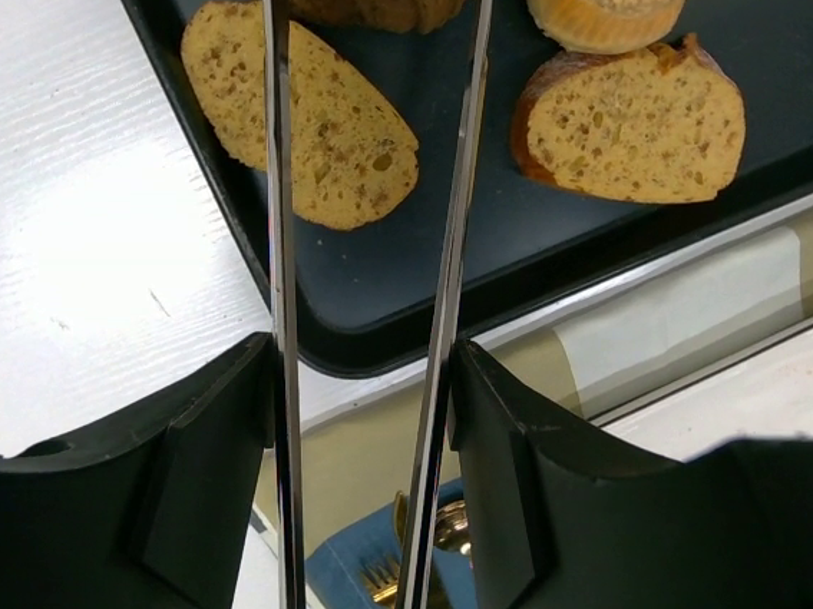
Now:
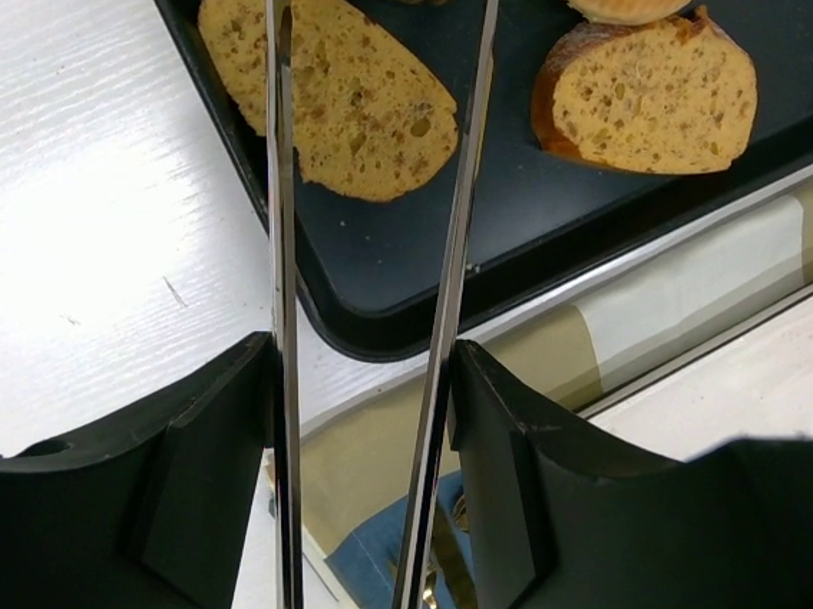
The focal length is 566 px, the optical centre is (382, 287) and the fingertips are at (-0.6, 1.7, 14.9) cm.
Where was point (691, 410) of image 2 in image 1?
[678, 441]
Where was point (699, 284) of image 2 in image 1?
[686, 314]
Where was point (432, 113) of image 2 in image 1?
[394, 150]
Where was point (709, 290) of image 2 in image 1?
[697, 320]
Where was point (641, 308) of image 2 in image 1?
[624, 336]
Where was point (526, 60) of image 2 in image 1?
[507, 87]
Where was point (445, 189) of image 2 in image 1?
[421, 212]
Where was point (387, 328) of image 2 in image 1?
[363, 346]
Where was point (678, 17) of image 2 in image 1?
[663, 46]
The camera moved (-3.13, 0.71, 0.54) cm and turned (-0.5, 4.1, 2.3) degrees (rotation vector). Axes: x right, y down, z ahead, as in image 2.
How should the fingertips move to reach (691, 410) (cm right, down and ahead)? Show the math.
In image 1: (678, 441)
Lens distortion: small
With the camera's turn undone = (678, 441) rotated by (0.5, -4.1, -2.3) degrees = (633, 420)
Parallax in x = 633 - 691 = -58 px
Pixels from centre = 633 - 382 = 251 px
Depth = (focal length × move right - pixels from centre × move ahead) / parallax = (566 × (-3.13) - 251 × 0.54) / (-58) = (-1771.58 - 135.54) / (-58) = -1907.12 / (-58) = 32.9 cm
Right of the camera ≈ 18.2 cm
Down from the camera ≈ 7.2 cm
Offset = (right, down, depth) - fingertips = (18.2, 7.2, 32.9) - (-0.6, 1.7, 14.9) = (18.8, 5.5, 18.0) cm
Between the fingers? no
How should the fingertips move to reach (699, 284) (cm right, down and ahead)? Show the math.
In image 1: (686, 314)
Lens distortion: small
With the camera's turn undone = (686, 314) rotated by (0.5, -4.1, -2.3) degrees = (636, 297)
Parallax in x = 636 - 699 = -63 px
Pixels from centre = 636 - 382 = 254 px
Depth = (focal length × move right - pixels from centre × move ahead) / parallax = (566 × (-3.13) - 254 × 0.54) / (-63) = (-1771.58 - 137.16) / (-63) = -1908.74 / (-63) = 30.3 cm
Right of the camera = (x - centre x) × depth / focal length = (699 - 382) × 30.3 / 566 = 17.0 cm
Down from the camera = (y - centre y) × depth / focal length = (284 - 287) × 30.3 / 566 = -0.2 cm
Offset = (right, down, depth) - fingertips = (17.0, -0.2, 30.3) - (-0.6, 1.7, 14.9) = (17.6, -1.9, 15.4) cm
Between the fingers? no
